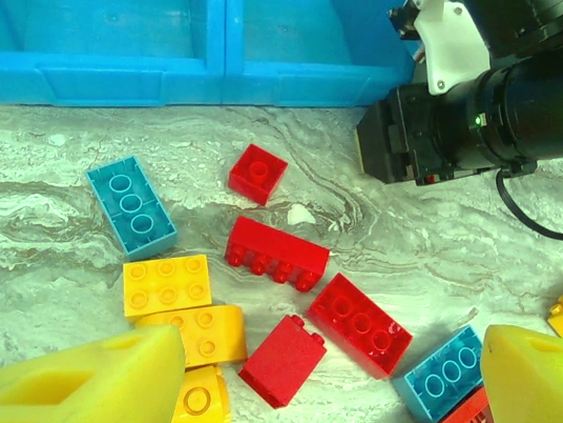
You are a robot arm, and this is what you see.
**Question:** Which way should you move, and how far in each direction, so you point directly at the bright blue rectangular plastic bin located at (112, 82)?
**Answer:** Left 14.4 cm and up 2.1 cm.

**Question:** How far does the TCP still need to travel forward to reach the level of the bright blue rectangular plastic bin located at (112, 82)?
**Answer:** 20.3 cm.

